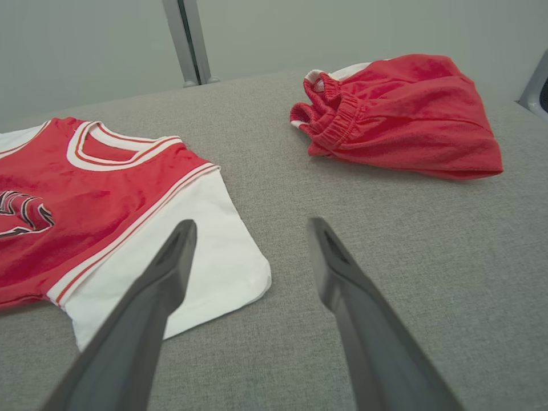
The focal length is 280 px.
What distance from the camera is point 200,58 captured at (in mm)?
749

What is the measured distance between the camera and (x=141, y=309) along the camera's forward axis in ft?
0.217

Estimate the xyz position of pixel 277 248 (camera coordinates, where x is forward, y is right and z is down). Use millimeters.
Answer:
(221, 2, 33)

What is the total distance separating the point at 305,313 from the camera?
0.635ft

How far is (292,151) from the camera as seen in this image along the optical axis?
0.963 ft

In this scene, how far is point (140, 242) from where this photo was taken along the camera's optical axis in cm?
20.8

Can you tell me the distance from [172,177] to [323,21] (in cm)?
68.4

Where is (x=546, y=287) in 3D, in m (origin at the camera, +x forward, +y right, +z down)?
(0.202, 0.182, 0.055)

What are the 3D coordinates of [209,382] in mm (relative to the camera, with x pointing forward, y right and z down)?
(171, -40, 110)

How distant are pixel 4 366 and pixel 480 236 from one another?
35.8 cm

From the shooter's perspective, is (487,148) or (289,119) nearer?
(487,148)

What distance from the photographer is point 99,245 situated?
207mm

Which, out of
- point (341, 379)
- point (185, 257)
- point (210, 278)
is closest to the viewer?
point (185, 257)

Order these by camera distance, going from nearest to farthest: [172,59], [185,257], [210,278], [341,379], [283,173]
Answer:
[185,257], [341,379], [210,278], [283,173], [172,59]

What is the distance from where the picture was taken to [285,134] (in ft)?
1.032

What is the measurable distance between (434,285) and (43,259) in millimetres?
287

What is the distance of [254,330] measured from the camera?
0.187 metres

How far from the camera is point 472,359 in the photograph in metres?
0.179

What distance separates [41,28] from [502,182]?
94.4 centimetres

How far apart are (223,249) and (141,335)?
0.154 m

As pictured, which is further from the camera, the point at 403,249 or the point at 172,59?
the point at 172,59

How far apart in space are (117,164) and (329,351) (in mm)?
264

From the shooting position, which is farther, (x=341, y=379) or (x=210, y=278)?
(x=210, y=278)
